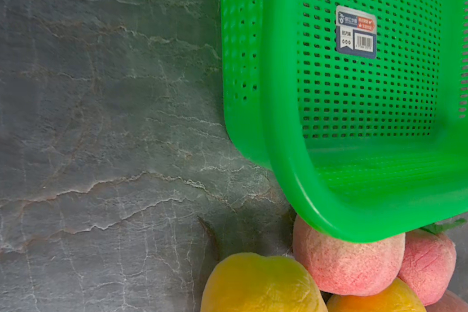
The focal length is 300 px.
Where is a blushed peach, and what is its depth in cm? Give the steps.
Pixel: (350, 268)
Edge pixels: (293, 251), (399, 269)
Apparent span = sqrt((399 - 293)^2 + (269 - 251)^2) = 108 px
Physical span ≈ 7.1 cm
Depth = focal length * physical span / apparent span = 300 * 7.1 / 108 = 19.7 cm
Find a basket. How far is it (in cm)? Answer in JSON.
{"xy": [400, 32], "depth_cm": 29.9}
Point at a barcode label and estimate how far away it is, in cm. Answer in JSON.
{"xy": [362, 40], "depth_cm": 26.6}
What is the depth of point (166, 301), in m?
0.197
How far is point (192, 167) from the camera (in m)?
0.198
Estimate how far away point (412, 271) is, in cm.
25.5
